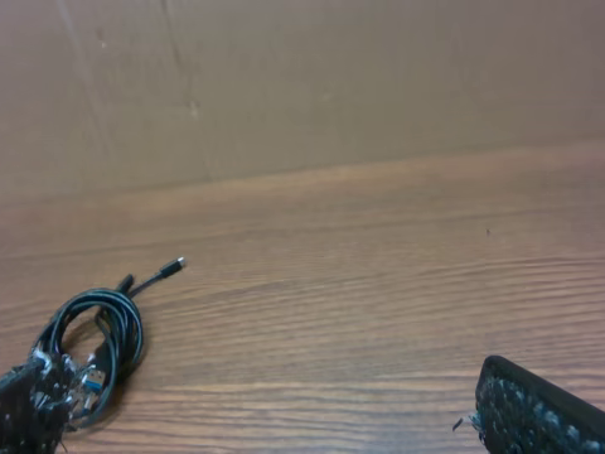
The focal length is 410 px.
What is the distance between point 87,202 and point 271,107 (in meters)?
0.332

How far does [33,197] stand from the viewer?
66.0 cm

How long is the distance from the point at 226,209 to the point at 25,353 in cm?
28.3

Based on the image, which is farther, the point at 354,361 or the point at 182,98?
the point at 182,98

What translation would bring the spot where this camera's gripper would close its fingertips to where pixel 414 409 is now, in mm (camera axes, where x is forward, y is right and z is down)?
(195, 83, 93)

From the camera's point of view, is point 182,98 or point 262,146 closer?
point 182,98

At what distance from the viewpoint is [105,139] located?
60.7 centimetres

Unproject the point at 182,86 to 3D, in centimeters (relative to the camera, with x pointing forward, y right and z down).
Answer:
(56.6, -17.0, -19.8)

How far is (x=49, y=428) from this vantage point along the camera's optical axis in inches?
3.27

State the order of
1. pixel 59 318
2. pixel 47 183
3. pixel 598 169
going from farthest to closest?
pixel 47 183 > pixel 598 169 > pixel 59 318

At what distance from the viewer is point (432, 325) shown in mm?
350

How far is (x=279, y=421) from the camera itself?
0.962ft

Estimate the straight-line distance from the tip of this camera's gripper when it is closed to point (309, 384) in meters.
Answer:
0.238

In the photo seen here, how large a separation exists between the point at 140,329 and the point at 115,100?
37.3 centimetres

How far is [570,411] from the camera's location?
0.234ft

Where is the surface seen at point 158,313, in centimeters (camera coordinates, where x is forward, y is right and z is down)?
(40.1, -14.4, 8.6)

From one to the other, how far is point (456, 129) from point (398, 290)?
1.041 ft

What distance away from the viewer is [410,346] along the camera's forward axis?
33.6 centimetres

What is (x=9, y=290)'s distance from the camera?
1.516 ft

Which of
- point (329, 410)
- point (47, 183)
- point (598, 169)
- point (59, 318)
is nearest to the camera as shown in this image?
point (329, 410)

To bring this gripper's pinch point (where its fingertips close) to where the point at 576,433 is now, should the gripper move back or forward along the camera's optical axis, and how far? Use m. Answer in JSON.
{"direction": "back", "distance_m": 0.026}

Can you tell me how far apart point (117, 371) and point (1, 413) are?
0.886ft

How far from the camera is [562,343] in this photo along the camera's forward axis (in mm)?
321

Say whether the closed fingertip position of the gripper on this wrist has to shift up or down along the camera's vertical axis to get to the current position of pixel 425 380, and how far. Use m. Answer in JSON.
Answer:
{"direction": "down", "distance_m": 0.079}

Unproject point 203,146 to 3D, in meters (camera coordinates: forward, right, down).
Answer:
(0.613, -0.150, -0.122)

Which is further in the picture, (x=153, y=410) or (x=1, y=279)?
(x=1, y=279)

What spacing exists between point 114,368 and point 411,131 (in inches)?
19.25
